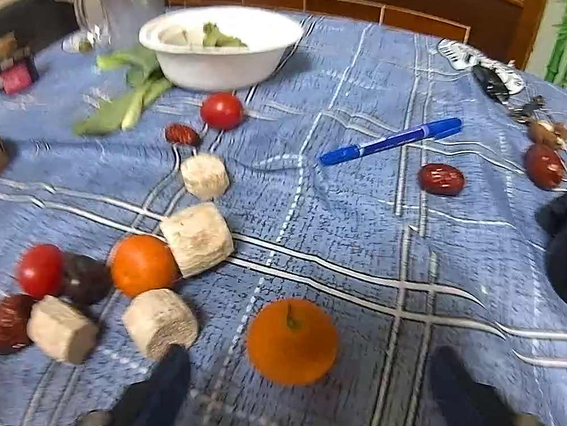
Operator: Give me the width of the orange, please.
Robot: 37 millimeters
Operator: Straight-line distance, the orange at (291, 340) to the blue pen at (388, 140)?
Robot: 175 millimeters
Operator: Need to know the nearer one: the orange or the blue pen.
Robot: the orange
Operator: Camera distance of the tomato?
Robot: 234 millimeters
